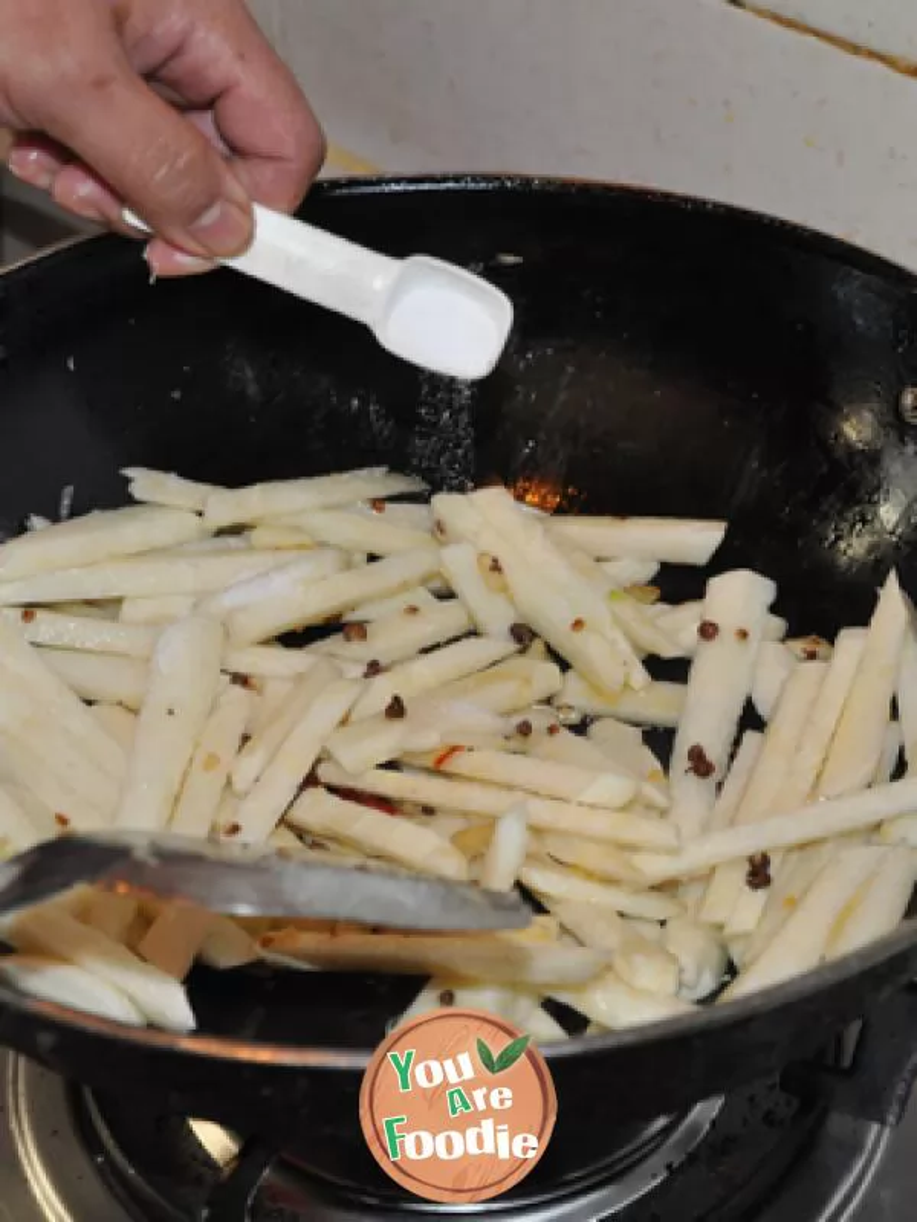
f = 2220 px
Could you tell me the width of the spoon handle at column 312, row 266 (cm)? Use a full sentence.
The real width of the spoon handle at column 312, row 266 is roughly 1.6 centimetres.
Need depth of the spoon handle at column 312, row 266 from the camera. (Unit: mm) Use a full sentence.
The spoon handle at column 312, row 266 has a depth from the camera of 517 millimetres.
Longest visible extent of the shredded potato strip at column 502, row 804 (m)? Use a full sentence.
The actual length of the shredded potato strip at column 502, row 804 is close to 0.088 metres.
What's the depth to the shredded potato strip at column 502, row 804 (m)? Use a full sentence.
The camera sees the shredded potato strip at column 502, row 804 at a depth of 0.537 metres.
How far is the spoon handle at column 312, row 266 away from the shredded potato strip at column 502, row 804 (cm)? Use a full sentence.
Measured point to point, the spoon handle at column 312, row 266 and the shredded potato strip at column 502, row 804 are 13.6 centimetres apart.
